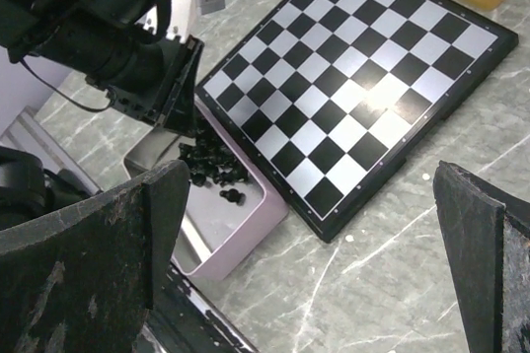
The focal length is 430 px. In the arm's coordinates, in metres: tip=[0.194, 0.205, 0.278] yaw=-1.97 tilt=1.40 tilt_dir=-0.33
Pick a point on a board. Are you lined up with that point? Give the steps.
Board: at (366, 56)
Spot straight below the gripper: (434, 283)
Error right in the picture ≈ -0.044 m
Error up in the picture ≈ 0.241 m
Picture right, in the arm's axes = (cos(yaw), sin(yaw)) = (cos(-1.97), sin(-1.97)) = (-0.389, -0.921)
Picture up, in the arm's axes = (-sin(yaw), cos(yaw)) = (0.921, -0.389)
Move = error right × picture right + error up × picture up = -0.044 × (-0.389, -0.921) + 0.241 × (0.921, -0.389) = (0.239, -0.053) m
New position = tip + move = (0.194, 0.205) + (0.239, -0.053) = (0.433, 0.152) m
Distance to move = √(0.239² + (-0.053)²) = 0.245 m
Lined up (within 0.02 m)? 0.245 ≥ 0.02, so no
